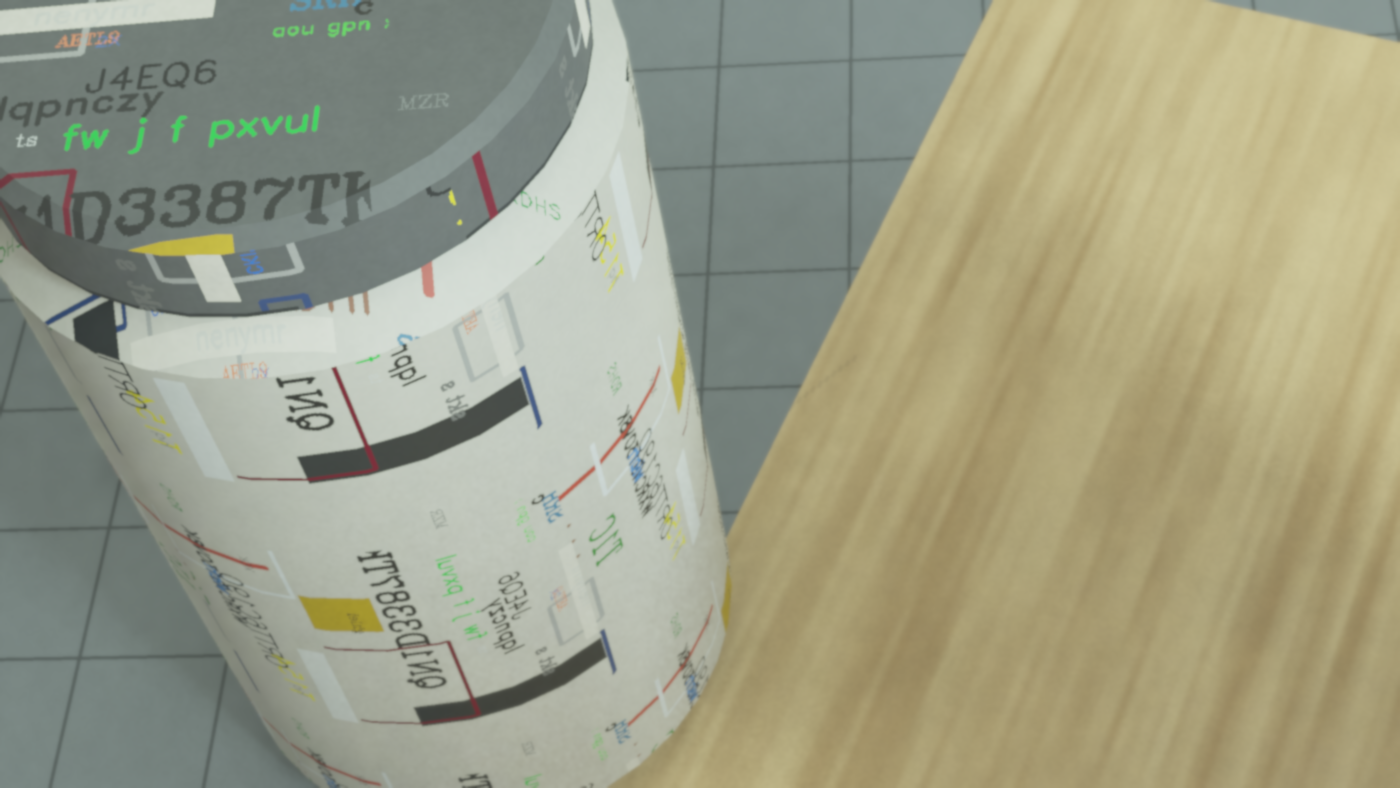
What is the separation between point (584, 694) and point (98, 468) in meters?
0.124

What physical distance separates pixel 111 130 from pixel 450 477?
5.8 cm

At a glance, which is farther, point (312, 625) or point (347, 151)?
point (312, 625)

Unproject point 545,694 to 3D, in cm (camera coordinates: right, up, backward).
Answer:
(-2.2, -4.3, -32.5)

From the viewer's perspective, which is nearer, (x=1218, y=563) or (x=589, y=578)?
(x=589, y=578)

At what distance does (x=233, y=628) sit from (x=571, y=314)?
7.9cm

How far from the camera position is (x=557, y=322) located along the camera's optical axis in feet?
0.887

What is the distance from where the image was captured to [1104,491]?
38.1 cm

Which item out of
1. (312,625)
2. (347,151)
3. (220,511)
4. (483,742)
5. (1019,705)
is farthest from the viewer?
(1019,705)

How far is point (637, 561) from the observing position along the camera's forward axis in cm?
31.8

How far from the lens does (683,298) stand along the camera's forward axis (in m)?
0.415

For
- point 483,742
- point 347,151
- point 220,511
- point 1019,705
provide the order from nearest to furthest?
point 347,151, point 220,511, point 483,742, point 1019,705

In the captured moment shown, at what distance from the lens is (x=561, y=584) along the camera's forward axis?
12.08 inches

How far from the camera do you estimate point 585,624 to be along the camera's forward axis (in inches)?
12.49

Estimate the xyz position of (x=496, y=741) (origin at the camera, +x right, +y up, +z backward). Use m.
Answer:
(-0.030, -0.050, -0.330)

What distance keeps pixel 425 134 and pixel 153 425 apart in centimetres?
5.3

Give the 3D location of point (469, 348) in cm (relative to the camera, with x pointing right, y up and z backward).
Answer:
(-2.7, 0.5, -26.2)

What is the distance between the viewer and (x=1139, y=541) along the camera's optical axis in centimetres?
37.4

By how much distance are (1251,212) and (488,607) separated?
0.179 m

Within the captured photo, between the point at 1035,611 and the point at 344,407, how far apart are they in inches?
5.83

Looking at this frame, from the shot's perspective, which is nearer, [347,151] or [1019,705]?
[347,151]

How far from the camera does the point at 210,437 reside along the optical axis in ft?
0.876

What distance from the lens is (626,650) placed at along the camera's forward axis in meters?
0.330
